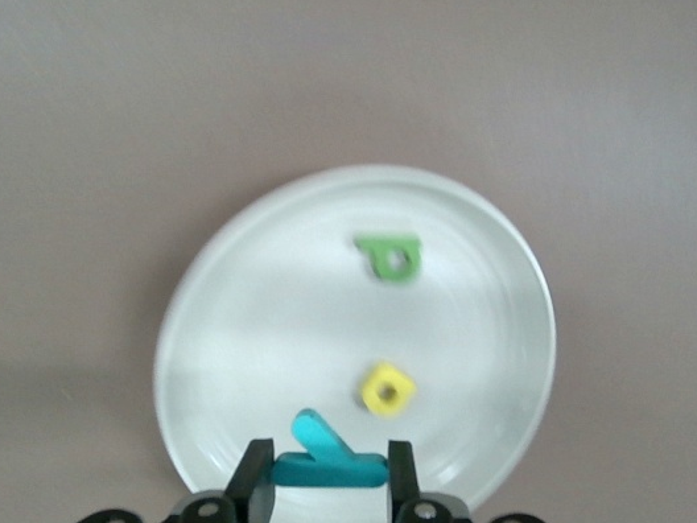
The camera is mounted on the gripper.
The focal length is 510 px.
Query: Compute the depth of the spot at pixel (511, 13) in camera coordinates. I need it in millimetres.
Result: about 253 millimetres
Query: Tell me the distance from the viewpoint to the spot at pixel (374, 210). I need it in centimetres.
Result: about 24.6 centimetres
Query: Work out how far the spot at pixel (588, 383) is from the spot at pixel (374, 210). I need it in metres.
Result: about 0.178 metres
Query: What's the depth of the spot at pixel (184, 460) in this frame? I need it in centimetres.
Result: about 23.5 centimetres
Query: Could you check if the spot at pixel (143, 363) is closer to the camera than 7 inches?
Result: no
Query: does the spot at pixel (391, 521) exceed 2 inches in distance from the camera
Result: yes
